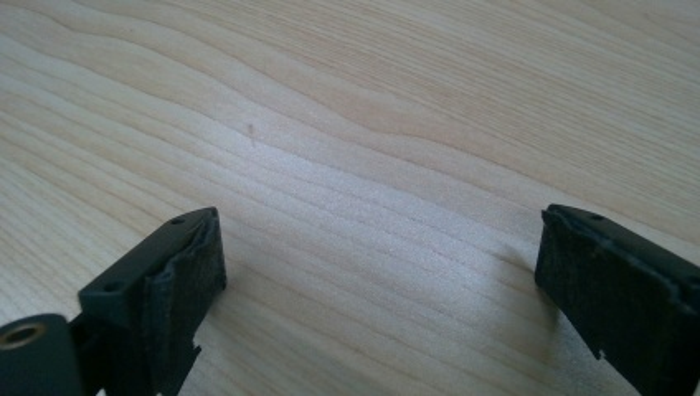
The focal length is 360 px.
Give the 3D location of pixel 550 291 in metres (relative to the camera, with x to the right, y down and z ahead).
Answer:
(0.051, 0.024, 0.090)

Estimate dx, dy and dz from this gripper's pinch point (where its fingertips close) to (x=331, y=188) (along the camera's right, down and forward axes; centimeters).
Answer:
(-1.5, -0.9, 0.4)

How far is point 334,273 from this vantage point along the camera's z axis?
10.4 cm

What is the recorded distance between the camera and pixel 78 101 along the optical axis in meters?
0.131

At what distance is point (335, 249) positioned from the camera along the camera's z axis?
107 millimetres

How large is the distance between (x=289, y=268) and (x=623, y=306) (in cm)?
7.8

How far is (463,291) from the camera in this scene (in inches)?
4.06

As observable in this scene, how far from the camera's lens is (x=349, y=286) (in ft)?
0.337

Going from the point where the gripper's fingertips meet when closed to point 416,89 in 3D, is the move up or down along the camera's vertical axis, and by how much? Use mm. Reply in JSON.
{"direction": "up", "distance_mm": 48}

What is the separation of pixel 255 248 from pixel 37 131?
92 mm

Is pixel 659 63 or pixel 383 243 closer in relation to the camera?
pixel 383 243

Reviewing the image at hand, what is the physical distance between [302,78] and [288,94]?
0.033 feet

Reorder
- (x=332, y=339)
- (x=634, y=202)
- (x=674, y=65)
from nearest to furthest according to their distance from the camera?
(x=332, y=339) → (x=634, y=202) → (x=674, y=65)

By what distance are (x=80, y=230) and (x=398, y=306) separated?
0.098m

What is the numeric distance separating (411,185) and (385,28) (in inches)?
3.00

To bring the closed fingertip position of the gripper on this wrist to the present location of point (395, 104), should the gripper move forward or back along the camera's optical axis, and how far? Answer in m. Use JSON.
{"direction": "forward", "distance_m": 0.021}

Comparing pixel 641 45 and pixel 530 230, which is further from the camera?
pixel 641 45

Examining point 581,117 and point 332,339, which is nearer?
point 332,339

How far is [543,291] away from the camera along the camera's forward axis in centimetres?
10.3

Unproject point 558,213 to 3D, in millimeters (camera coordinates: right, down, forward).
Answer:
(48, 4, 82)

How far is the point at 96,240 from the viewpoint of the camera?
0.106 m

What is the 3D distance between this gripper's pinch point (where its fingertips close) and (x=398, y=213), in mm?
7

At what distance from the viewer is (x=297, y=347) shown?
0.095 m

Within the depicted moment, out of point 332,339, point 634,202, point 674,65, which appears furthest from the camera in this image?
point 674,65

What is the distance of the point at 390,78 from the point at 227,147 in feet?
0.220

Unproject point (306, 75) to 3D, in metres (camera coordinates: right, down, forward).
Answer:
(-0.017, -0.048, 0.139)

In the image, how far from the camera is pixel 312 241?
0.355 ft
